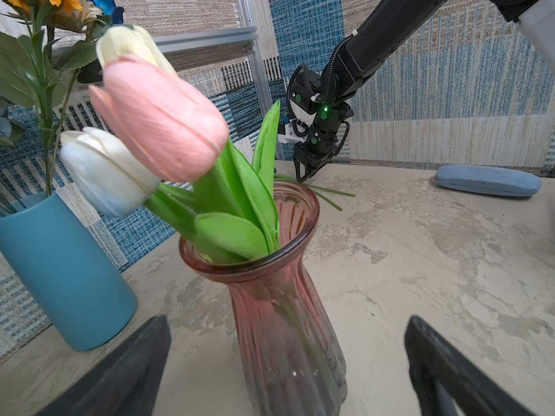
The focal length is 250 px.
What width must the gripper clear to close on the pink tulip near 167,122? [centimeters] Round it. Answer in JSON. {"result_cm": 3}
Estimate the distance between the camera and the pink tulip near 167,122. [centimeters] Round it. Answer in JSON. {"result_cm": 8}
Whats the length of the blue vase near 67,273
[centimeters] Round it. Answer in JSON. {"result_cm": 21}
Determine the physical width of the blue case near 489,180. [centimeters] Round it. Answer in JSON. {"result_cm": 5}
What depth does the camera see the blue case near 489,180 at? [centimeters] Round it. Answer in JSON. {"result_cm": 46}
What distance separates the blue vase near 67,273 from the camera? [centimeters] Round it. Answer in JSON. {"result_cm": 33}
